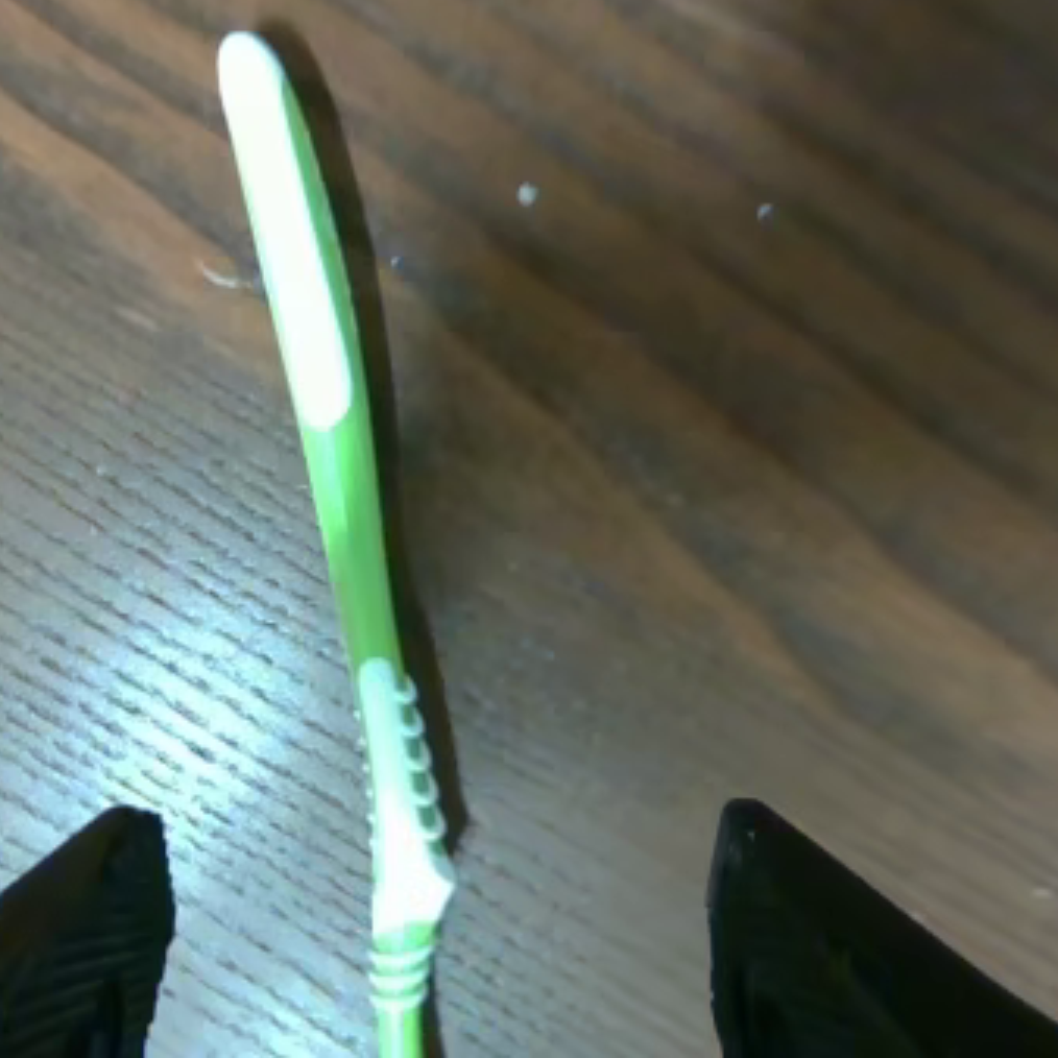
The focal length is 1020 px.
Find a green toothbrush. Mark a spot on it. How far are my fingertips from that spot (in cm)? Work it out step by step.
Where the fingertips would meet: pixel (399, 857), depth ≈ 9.5 cm
Green toothbrush: pixel (295, 239), depth ≈ 13.2 cm
Forward = object depth − fingertip depth = 13.2 − 9.5 = 3.7 cm
Right of the fingertips ≈ -1.4 cm
Down from the fingertips ≈ -6.7 cm
Distance = √(forward² + right² + down²) = √(3.7² + (-1.4)² + (-6.7)²) = 7.8 cm
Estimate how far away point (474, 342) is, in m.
0.141
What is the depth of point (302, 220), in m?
0.132
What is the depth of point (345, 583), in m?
0.140
